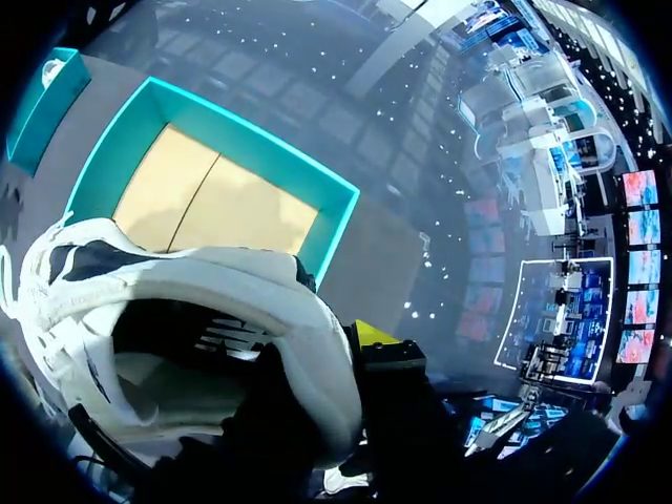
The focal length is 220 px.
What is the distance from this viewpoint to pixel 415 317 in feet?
1.692

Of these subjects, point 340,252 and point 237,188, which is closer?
point 237,188

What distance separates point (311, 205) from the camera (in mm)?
392

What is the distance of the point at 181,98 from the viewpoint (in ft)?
0.638

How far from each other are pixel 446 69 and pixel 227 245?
1.082 metres

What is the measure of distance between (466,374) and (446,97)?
106.6 centimetres

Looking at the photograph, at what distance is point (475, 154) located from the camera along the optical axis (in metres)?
0.689

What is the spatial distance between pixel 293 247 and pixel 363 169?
228 millimetres

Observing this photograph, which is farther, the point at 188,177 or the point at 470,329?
the point at 470,329

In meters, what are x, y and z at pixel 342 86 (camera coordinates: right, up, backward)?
(0.005, 0.383, -0.451)

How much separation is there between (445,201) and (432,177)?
8.0 cm

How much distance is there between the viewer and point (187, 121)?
252 mm

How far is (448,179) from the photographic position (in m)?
0.596

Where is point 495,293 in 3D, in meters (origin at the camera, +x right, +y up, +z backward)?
(0.616, -0.203, -0.717)

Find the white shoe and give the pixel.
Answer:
(159, 285)

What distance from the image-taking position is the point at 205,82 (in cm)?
31.2

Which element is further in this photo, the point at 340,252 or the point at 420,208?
the point at 420,208

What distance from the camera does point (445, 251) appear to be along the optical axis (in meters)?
0.572
